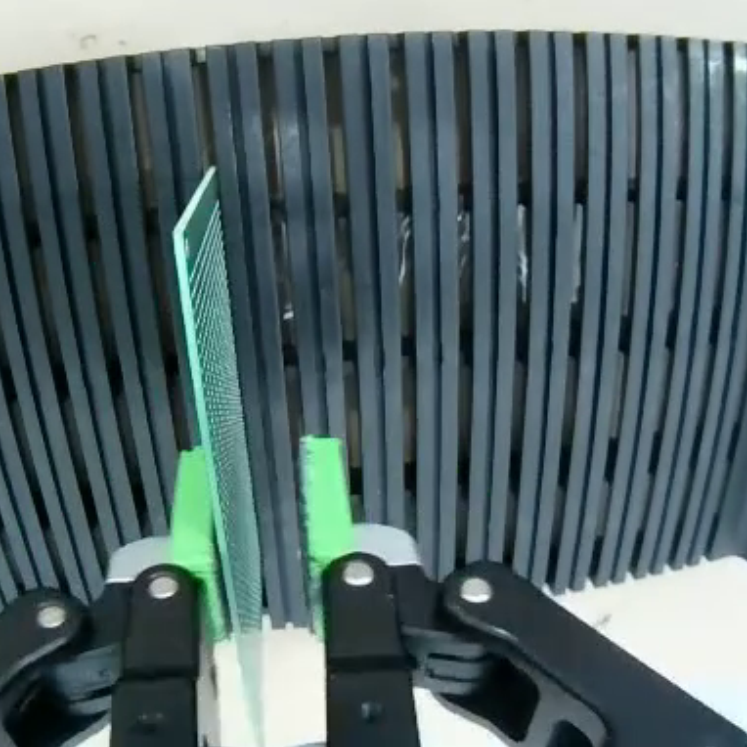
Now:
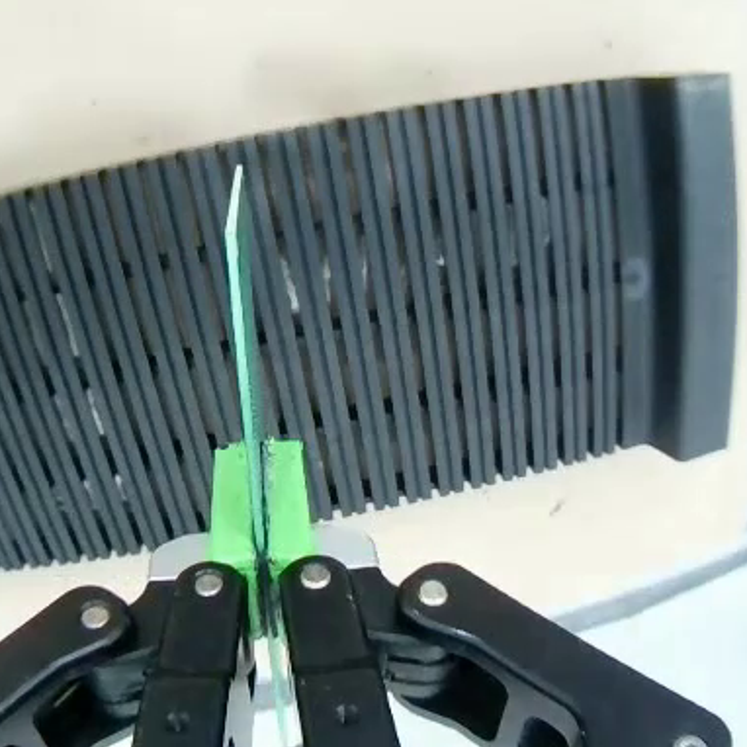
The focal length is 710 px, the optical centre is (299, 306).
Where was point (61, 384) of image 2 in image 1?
out of view
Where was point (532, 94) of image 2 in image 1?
[682, 47]
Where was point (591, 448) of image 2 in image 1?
[672, 559]
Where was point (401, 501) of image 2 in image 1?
hidden
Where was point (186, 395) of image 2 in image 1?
[109, 435]
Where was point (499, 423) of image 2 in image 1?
[564, 516]
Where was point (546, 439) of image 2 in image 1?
[621, 542]
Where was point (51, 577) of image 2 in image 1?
out of view
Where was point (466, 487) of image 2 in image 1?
hidden
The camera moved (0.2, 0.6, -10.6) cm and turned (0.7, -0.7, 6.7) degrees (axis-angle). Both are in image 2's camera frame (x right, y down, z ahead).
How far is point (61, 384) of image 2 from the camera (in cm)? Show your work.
In image 1: out of view, so can't triangulate
Depth ~ 29.2 cm
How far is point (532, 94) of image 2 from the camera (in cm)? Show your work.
In image 1: (682, 47)
Lens distortion: too large to triangulate
Depth ~ 26.8 cm
